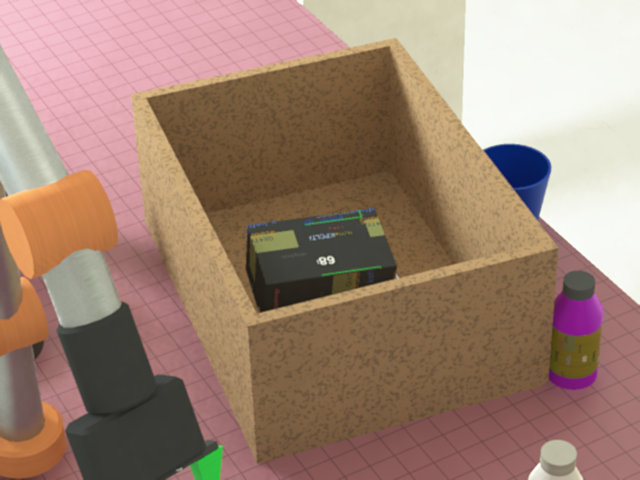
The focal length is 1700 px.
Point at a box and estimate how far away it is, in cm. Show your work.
Location: (316, 257)
Edges: (246, 271), (385, 236)
Span in the image = √((385 − 246)² + (271 − 236)²) = 143 px
Actual span ≈ 14.0 cm
Depth = focal length × actual span / span in the image = 1700 × 14.0 / 143 = 166.4 cm
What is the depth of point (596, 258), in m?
3.062
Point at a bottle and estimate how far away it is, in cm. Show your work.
Location: (576, 333)
Edges: (552, 328), (601, 332)
Span in the image = √((601 − 552)² + (332 − 328)²) = 49 px
Actual span ≈ 4.7 cm
Depth = focal length × actual span / span in the image = 1700 × 4.7 / 49 = 163.1 cm
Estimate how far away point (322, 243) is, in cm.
162.6
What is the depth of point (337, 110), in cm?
187.6
